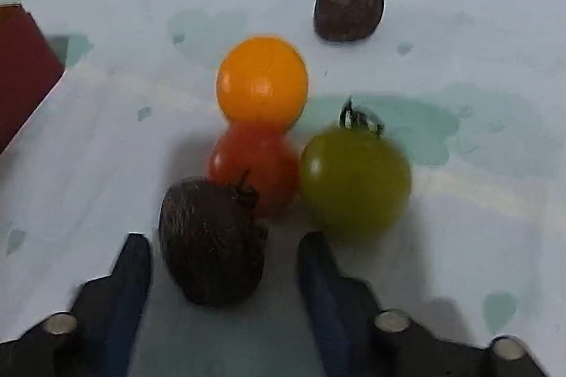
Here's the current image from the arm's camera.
If the green tomato at pixel <352, 172> were stacked directly on top of the dark wrinkled fruit at pixel <212, 242>, which way would the green tomato at pixel <352, 172> have to shift sideways in the image: left or right? Answer in JSON. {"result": "left"}
Reading across the image the way English is read, which one comes later, the small orange fruit at pixel <264, 74> or the green tomato at pixel <352, 172>? Answer in JSON. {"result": "the green tomato"}
If you slide a card upward over the picture from the bottom, which of the small orange fruit at pixel <264, 74> or the green tomato at pixel <352, 172> disappears sooner? Answer in JSON. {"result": "the green tomato"}
